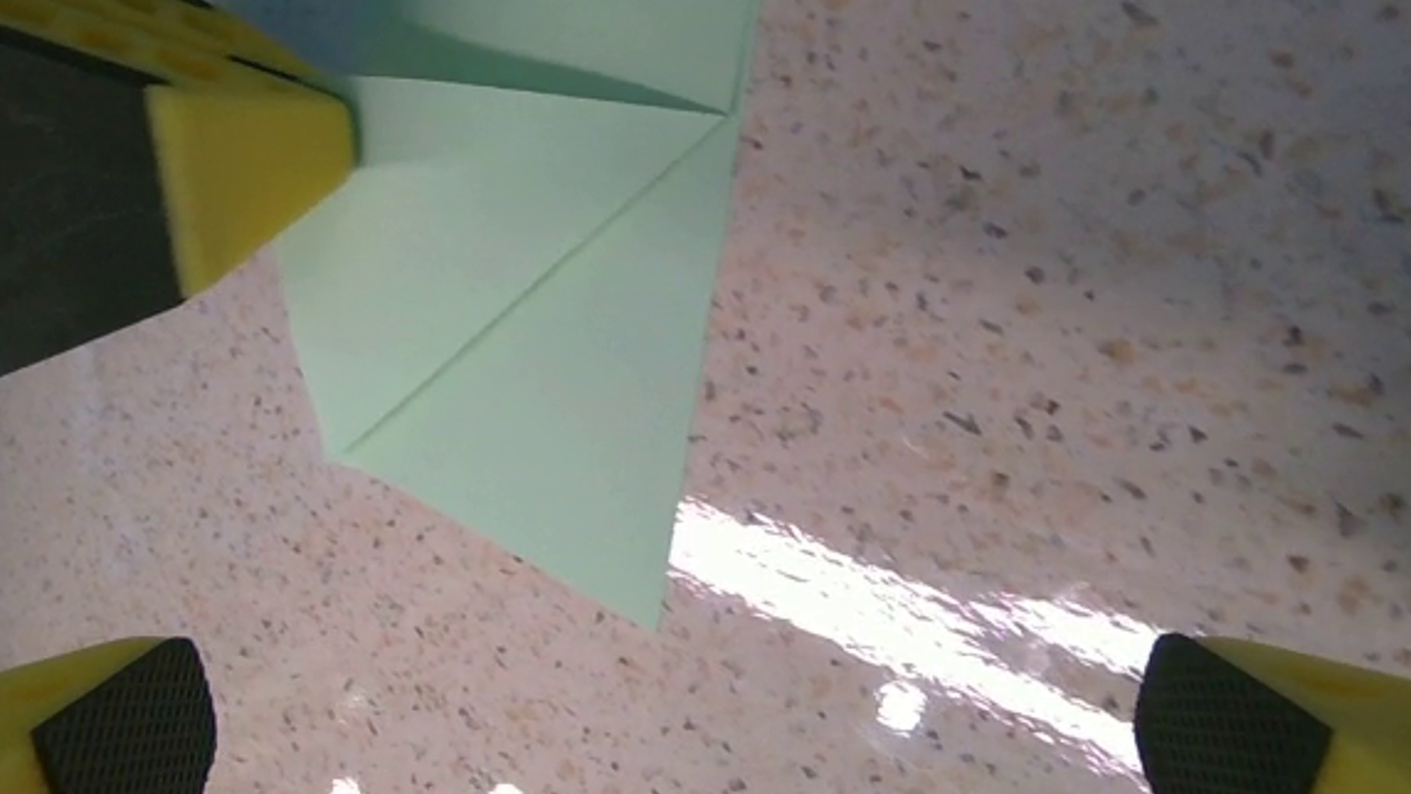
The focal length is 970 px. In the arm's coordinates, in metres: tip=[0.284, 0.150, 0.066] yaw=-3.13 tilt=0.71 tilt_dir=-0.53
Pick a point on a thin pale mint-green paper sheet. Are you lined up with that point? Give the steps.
Thin pale mint-green paper sheet: at (499, 287)
Where the gripper would land, going straight down: (914, 527)
Offset right in the picture ≈ -0.084 m
Offset up in the picture ≈ 0.033 m
Picture right, in the arm's axes = (cos(yaw), sin(yaw)) = (cos(-3.13), sin(-3.13)) = (-1.000, -0.012)
Picture up, in the arm's axes = (-sin(yaw), cos(yaw)) = (0.012, -1.000)
Move = offset right × picture right + offset up × picture up = -0.084 × (-1.000, -0.012) + 0.033 × (0.012, -1.000) = (0.084, -0.032) m
Target = tip + move = (0.284, 0.150) + (0.084, -0.032) = (0.368, 0.118) m
Distance to move = √(0.084² + (-0.032)²) = 0.090 m
Lined up (within 0.02 m)? 0.090 ≥ 0.02, so no
